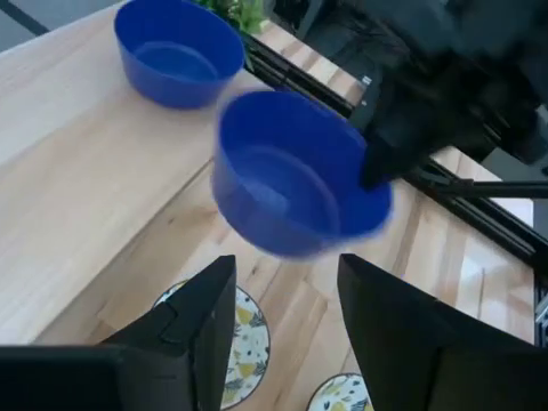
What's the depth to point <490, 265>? Depth: 64 cm.
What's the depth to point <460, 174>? Depth: 75 cm.
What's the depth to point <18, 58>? Depth: 31 cm.
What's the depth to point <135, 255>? Depth: 41 cm.
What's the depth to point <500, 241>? Depth: 68 cm.
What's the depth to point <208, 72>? Depth: 37 cm.
